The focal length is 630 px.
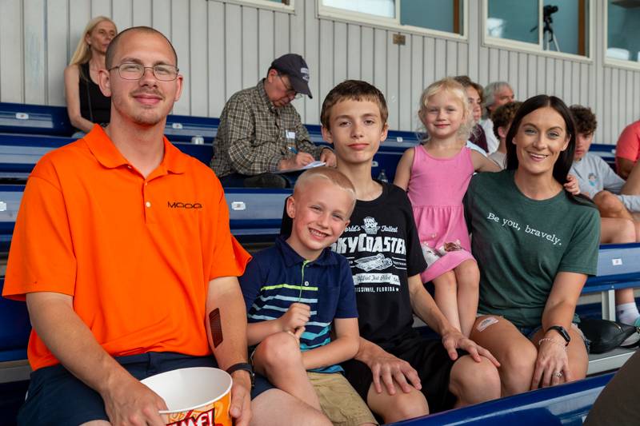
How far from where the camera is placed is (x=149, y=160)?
1.56 m

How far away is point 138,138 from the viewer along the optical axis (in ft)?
5.09

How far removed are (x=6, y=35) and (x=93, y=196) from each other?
3.86 metres

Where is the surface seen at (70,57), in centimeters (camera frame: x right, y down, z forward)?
(-192, -119, 485)

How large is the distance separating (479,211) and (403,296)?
0.55 meters

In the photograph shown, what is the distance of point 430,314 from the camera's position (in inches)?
78.0

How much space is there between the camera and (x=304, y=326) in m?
1.59

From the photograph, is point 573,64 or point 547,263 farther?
point 573,64

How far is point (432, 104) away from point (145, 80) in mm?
1395

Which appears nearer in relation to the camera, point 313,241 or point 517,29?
point 313,241

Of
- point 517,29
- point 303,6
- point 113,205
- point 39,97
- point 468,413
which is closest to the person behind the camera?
point 468,413

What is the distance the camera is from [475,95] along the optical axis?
421 centimetres

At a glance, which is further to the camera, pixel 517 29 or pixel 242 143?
pixel 517 29

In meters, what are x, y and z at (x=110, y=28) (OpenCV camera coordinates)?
(-1.40, -1.23, 4.21)

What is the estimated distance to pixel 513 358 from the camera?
1.83m

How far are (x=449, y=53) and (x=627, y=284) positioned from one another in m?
4.36

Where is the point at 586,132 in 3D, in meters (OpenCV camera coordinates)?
(1.39, -0.42, 3.31)

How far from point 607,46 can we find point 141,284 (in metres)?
7.91

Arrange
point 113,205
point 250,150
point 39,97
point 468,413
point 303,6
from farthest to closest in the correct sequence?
1. point 303,6
2. point 39,97
3. point 250,150
4. point 113,205
5. point 468,413

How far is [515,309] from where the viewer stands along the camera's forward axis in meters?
2.14

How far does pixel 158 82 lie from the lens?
1.54 m

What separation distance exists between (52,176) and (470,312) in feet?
4.52

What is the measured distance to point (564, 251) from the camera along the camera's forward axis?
213cm
